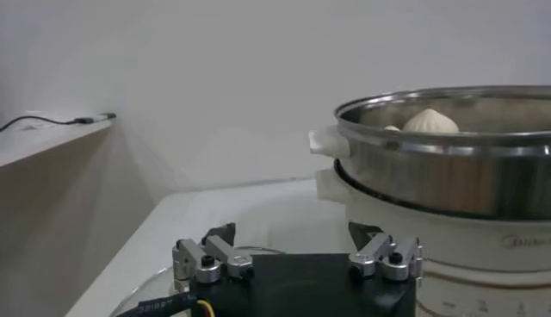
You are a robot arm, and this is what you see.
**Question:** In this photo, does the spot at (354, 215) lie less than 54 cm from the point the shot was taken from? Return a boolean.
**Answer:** true

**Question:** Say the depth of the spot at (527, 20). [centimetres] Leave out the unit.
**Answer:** 59.8

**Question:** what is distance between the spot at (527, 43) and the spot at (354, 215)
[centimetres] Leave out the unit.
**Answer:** 62.4

